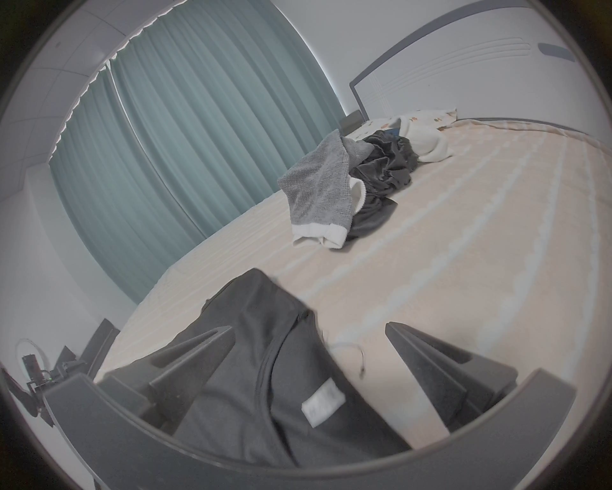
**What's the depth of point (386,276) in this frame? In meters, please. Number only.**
0.158

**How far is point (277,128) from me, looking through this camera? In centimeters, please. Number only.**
121.6

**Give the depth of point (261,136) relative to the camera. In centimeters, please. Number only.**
120.6

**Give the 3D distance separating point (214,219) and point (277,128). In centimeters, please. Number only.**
98.1

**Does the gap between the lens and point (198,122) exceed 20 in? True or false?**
True

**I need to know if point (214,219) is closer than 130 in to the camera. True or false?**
True

